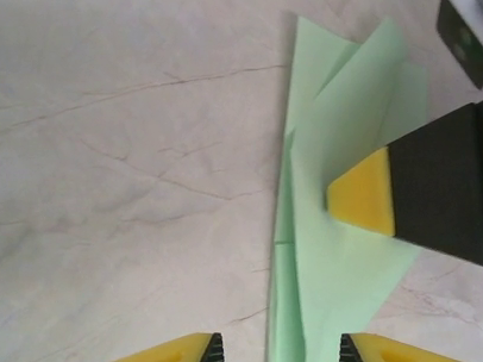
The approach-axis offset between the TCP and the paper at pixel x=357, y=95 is 0.162 m.
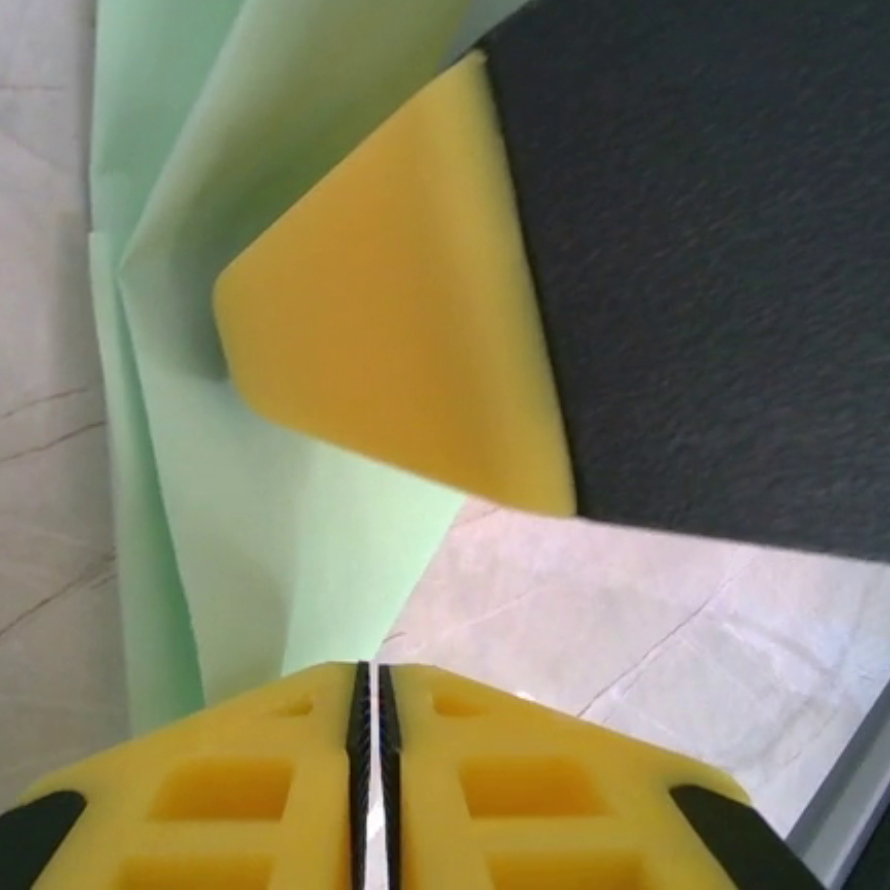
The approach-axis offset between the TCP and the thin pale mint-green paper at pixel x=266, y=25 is 0.032 m.
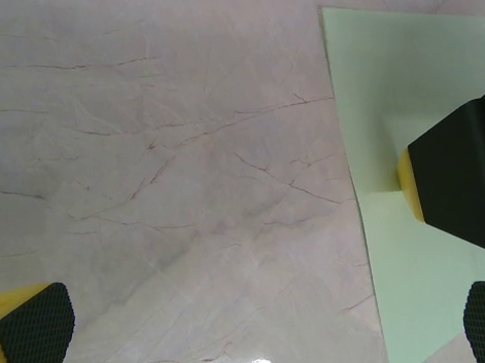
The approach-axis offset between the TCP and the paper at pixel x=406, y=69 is 0.162 m.
